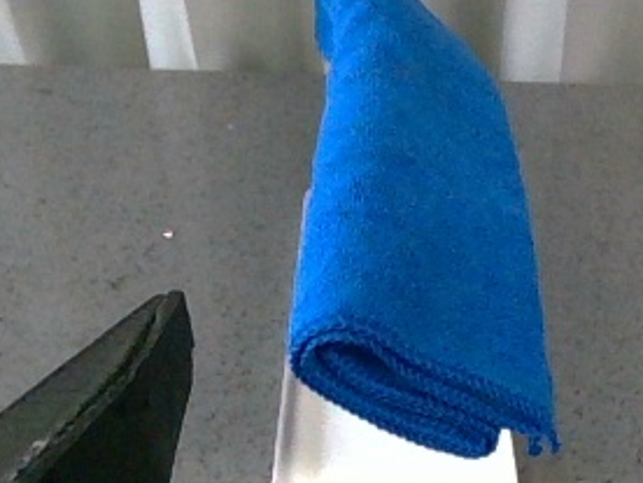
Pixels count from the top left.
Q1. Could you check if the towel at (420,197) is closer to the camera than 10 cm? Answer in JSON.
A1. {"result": false}

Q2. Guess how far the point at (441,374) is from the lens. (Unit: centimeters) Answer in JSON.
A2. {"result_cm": 28.1}

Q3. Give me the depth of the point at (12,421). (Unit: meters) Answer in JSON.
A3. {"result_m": 0.083}

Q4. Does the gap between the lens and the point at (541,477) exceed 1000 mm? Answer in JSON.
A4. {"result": false}

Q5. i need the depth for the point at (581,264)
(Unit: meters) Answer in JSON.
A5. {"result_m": 0.529}

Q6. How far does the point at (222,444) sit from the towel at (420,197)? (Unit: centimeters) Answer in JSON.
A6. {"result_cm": 18.2}

